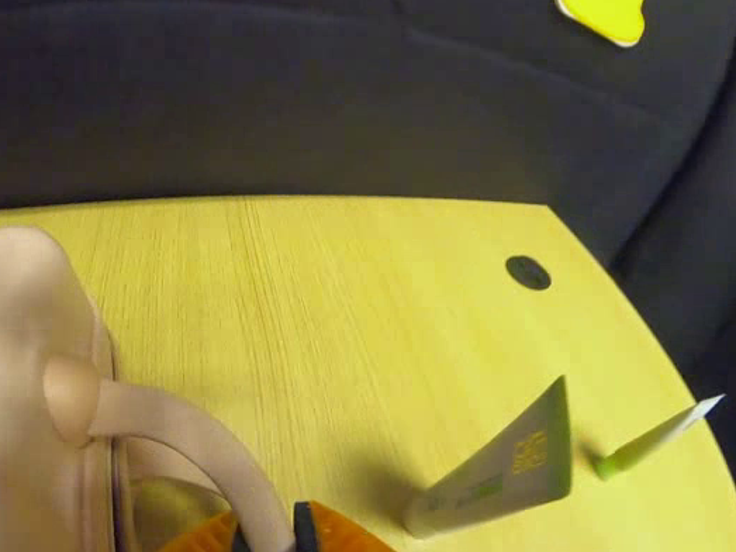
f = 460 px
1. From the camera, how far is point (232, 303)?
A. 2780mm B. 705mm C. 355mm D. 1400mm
C. 355mm
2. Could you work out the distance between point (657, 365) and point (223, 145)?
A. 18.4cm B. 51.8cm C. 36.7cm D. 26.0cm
B. 51.8cm
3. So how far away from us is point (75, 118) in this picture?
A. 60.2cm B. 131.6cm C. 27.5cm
C. 27.5cm
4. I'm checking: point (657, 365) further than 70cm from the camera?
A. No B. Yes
A. No
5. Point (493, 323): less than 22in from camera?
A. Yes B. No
A. Yes
